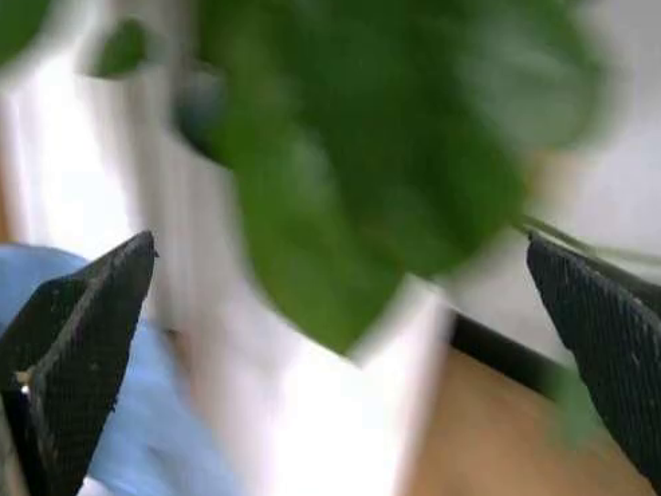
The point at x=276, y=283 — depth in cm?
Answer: 28 cm.
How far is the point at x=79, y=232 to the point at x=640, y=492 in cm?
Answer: Around 91 cm, point to point.
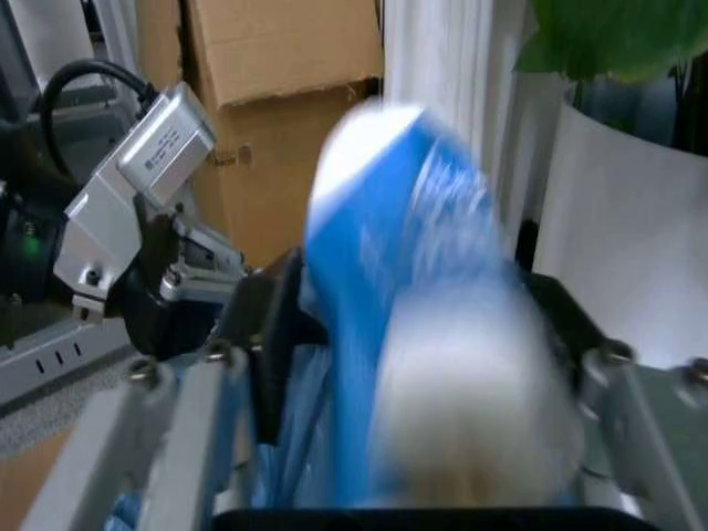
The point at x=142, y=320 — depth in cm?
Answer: 17 cm.
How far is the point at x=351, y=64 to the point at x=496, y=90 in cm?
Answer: Around 26 cm, point to point.
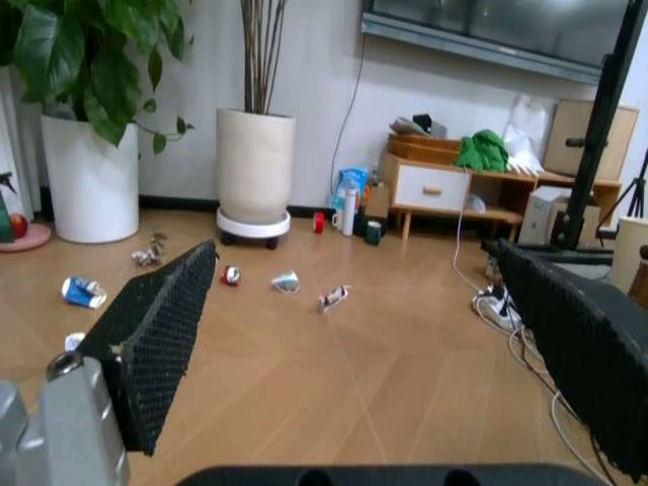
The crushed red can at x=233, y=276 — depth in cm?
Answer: 131 cm.
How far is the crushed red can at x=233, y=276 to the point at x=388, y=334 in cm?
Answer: Around 63 cm, point to point.
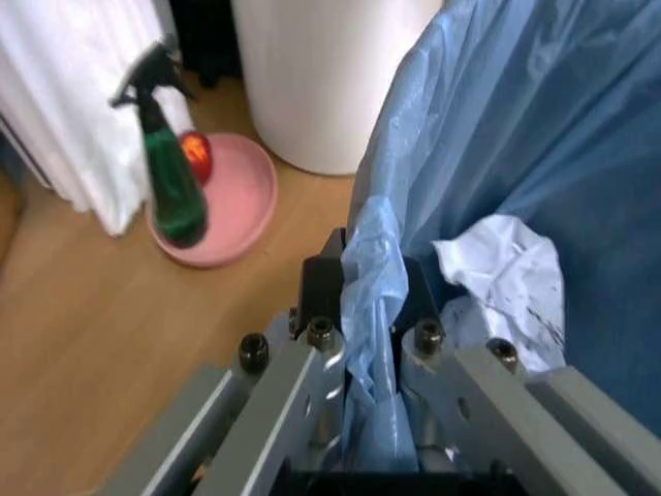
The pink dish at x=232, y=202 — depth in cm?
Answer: 56 cm.
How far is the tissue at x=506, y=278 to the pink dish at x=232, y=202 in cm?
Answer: Around 45 cm, point to point.
